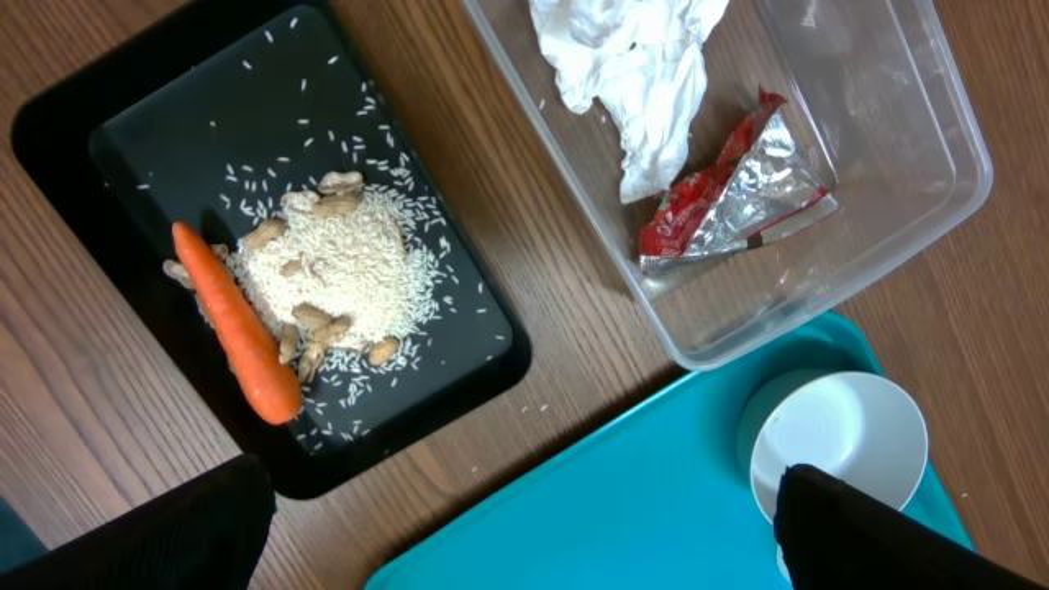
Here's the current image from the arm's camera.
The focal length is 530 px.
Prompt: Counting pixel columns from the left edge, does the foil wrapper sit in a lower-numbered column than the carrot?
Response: no

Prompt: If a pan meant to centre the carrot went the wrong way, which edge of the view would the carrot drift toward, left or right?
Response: left

